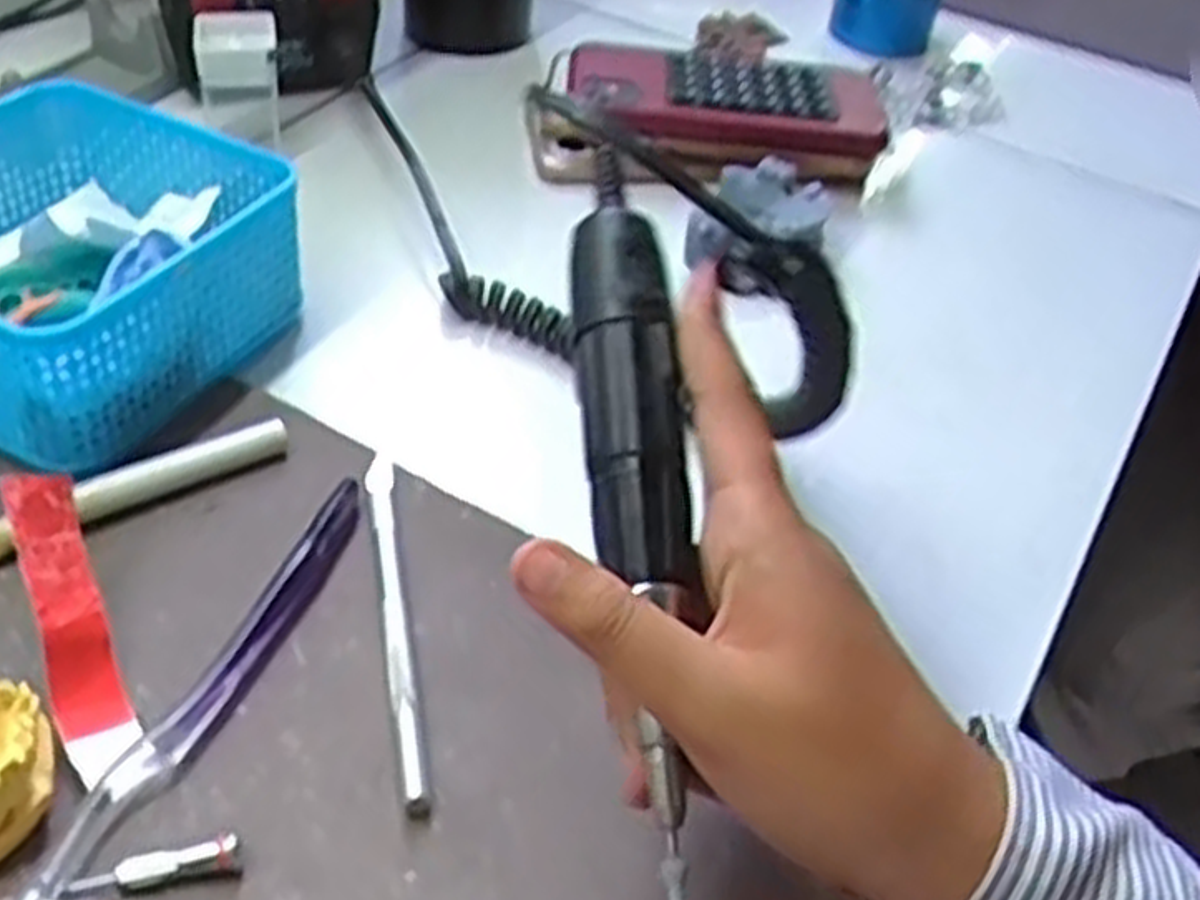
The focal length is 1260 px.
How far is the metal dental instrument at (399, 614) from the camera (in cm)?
38.0
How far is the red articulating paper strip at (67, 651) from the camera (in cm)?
35.0
